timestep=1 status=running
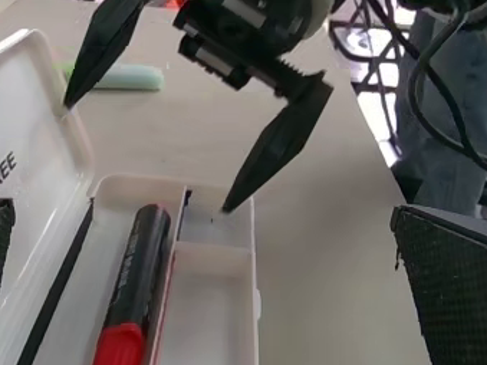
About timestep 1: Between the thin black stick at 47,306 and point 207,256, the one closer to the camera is the thin black stick at 47,306.
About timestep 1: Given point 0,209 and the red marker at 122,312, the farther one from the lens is the red marker at 122,312.
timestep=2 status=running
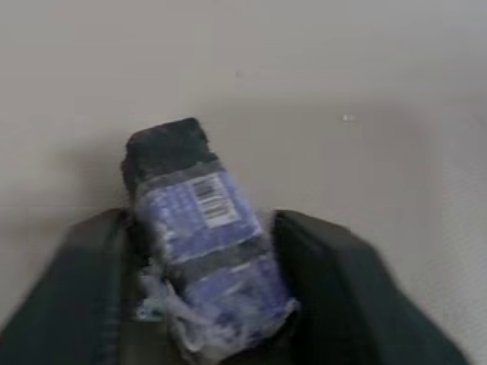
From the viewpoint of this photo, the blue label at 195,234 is 3.6 inches away.
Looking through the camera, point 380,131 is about 4.8 inches away.
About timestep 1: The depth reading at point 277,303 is 10.1 inches.
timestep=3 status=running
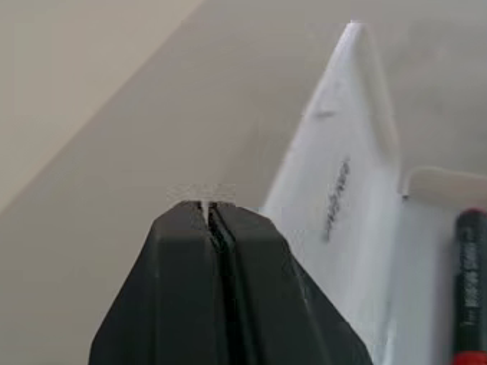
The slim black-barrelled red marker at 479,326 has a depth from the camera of 9.1 inches.
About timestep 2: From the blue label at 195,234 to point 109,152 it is 1.1 inches.
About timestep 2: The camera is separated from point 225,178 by 4.0 inches.
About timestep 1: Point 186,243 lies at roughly 10.5 inches from the camera.
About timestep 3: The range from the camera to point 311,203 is 7.6 inches.
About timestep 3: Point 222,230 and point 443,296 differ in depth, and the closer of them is point 222,230.
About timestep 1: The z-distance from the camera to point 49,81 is 10.8 inches.
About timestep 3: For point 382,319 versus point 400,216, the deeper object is point 400,216.
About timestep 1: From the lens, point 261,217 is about 12.6 inches away.
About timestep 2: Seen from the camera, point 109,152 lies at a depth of 4.2 inches.
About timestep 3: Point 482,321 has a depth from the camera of 9.2 inches.
